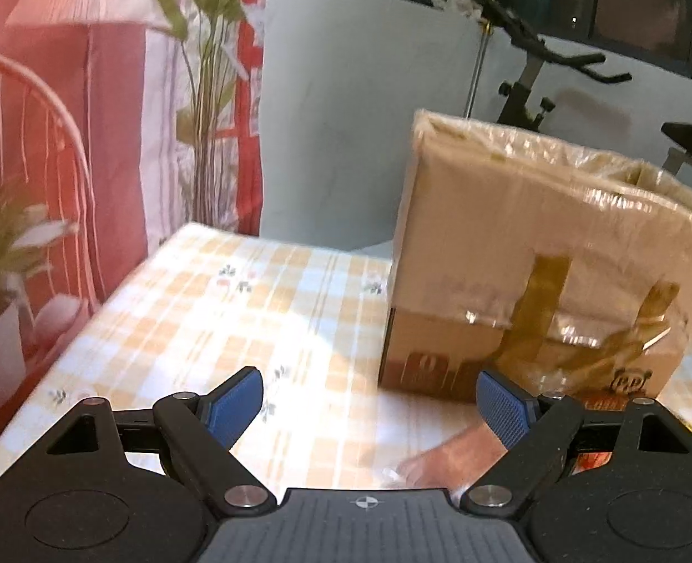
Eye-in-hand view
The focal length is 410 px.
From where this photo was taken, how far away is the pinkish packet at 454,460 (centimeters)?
Its depth is about 25.6 cm.
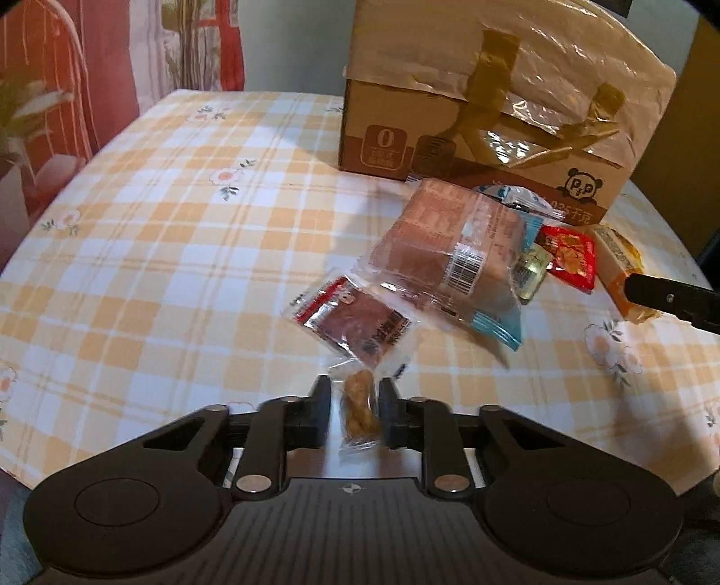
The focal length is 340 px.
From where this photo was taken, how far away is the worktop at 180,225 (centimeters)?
Its depth is about 23.0 cm.
